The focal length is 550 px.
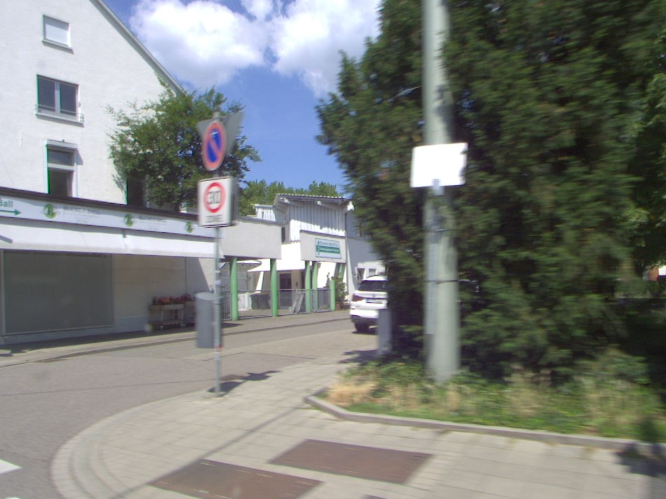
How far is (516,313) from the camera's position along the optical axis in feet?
19.5

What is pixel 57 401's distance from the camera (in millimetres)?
7229

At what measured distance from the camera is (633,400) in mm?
5137

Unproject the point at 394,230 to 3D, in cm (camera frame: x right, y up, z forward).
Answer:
(75, 22, 688)

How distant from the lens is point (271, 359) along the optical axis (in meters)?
11.0

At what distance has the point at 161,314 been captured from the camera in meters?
18.0

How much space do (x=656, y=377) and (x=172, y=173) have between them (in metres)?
20.5

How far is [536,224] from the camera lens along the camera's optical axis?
5941 millimetres

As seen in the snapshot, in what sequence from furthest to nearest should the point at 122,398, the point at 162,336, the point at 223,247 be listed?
the point at 223,247
the point at 162,336
the point at 122,398

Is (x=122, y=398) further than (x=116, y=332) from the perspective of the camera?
No

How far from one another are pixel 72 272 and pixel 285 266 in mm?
20166

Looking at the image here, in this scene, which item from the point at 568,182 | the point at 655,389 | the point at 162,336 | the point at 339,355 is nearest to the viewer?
the point at 655,389

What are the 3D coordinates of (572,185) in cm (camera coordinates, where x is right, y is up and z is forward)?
(255, 64, 606)

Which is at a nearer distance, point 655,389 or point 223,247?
point 655,389

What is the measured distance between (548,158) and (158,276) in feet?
48.8

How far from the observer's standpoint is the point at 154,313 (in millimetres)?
18546

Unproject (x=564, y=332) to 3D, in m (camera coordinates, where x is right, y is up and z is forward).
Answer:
(2.31, -0.81, 5.56)

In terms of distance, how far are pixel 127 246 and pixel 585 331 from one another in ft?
40.5

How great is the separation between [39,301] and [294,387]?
10.6 meters

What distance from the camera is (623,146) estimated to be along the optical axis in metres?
6.89

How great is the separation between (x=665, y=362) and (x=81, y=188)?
2131 centimetres

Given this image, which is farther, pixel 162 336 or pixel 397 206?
pixel 162 336

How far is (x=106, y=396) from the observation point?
24.6ft
